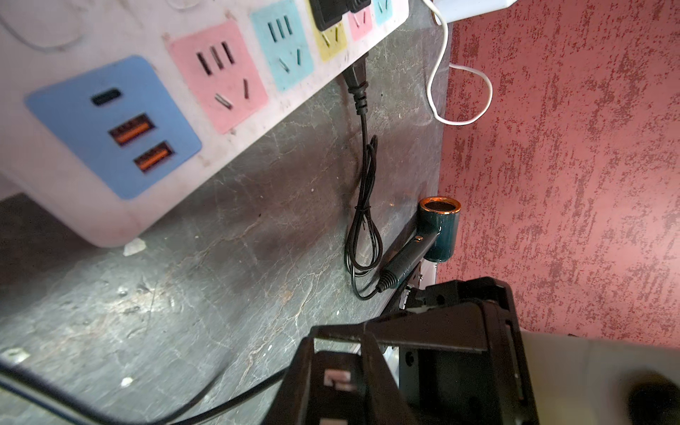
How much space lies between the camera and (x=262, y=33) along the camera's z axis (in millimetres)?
113

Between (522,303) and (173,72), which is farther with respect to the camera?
(522,303)

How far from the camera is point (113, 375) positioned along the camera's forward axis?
0.364 ft

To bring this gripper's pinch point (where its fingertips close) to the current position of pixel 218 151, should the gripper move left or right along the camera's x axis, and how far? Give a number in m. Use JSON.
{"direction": "left", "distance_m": 0.053}

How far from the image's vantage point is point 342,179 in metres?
0.24

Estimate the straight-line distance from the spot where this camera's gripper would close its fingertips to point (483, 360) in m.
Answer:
0.07

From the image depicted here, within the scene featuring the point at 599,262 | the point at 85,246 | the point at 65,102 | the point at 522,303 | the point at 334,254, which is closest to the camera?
the point at 65,102

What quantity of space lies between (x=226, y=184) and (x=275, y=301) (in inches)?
3.82

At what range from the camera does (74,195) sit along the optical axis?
0.07 m

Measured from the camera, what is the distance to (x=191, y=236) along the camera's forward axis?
13.0 cm

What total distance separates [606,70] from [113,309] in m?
0.73

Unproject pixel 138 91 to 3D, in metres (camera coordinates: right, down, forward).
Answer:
(-0.067, -0.038, 0.080)

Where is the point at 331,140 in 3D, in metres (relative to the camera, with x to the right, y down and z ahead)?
(-0.006, -0.060, 0.219)

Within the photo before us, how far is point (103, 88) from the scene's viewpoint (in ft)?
0.24

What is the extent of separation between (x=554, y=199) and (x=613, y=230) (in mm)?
114

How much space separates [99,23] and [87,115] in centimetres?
2.6

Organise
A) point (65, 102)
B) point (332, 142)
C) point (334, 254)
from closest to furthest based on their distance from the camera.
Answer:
point (65, 102) → point (332, 142) → point (334, 254)

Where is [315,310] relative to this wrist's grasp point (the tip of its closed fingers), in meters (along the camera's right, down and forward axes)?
(-0.023, 0.043, 0.143)

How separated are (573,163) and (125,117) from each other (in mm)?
707

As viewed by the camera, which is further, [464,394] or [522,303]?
[522,303]

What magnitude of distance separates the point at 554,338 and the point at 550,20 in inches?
24.03

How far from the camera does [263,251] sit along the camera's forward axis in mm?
174

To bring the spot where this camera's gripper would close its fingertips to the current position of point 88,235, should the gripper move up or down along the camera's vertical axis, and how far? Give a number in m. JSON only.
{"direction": "up", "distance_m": 0.043}

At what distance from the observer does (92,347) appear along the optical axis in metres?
0.10

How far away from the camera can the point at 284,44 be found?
0.409ft

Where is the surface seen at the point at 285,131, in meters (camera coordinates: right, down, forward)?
(-0.038, -0.054, 0.174)

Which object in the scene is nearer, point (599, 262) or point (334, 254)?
point (334, 254)
